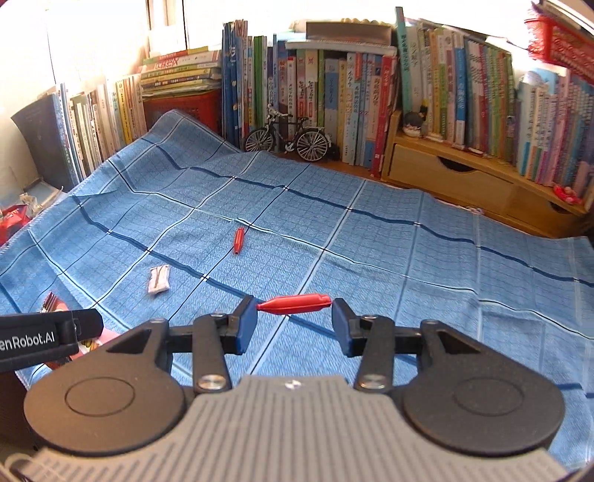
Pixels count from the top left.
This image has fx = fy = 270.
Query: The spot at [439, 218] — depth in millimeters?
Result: 395
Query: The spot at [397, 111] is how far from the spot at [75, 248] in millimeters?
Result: 590
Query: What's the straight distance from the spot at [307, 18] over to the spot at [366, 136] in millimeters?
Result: 359
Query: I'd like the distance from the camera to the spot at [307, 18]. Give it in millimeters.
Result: 520
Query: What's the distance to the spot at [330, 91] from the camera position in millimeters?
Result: 471
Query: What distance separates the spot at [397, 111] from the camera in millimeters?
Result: 423
